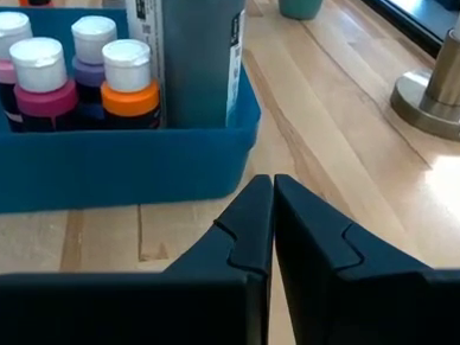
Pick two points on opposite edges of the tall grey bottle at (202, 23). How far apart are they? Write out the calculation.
Real size ≈ 4.5 cm
Edges: (164, 23), (242, 23)
Size in pixels = 242 - 164 = 78 px
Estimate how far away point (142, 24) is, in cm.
25.3
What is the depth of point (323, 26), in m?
0.54
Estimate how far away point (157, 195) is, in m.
0.25
